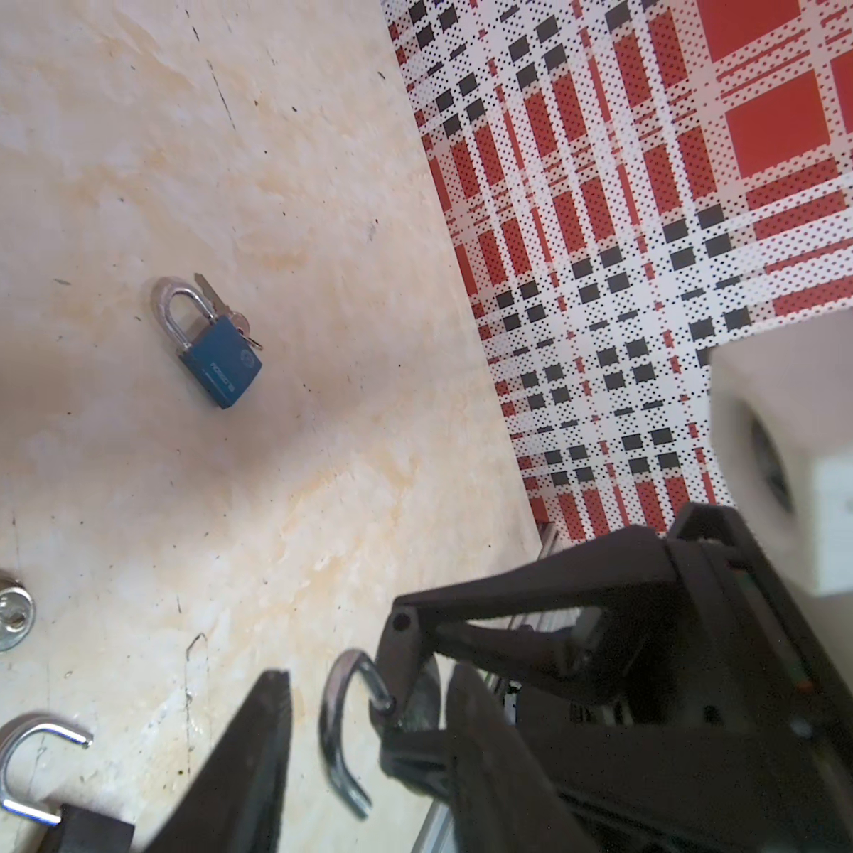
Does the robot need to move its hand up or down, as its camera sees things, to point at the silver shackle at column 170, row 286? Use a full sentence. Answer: To line up on the silver shackle at column 170, row 286, the camera view shows the gripper should go up.
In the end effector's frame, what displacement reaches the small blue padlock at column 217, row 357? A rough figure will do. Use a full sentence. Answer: For the jaws to reach the small blue padlock at column 217, row 357, they need to travel 8 cm to the left, 0 cm up and 18 cm forward.
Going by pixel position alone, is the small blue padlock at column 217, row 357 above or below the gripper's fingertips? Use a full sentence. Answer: The small blue padlock at column 217, row 357 appears above the gripper's fingertips in the 2D image.
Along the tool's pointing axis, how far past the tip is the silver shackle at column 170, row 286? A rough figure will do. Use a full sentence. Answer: Counting only the direction the gripper points, the silver shackle at column 170, row 286 is ahead of the jaw tips by 19 cm.
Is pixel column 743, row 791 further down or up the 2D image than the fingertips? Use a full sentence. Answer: In the 2D image, pixel column 743, row 791 appears further down.
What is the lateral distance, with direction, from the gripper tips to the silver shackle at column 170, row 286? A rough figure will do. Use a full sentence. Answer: The left/right gap between the gripper fingers and the silver shackle at column 170, row 286 measures 10 cm to the left.
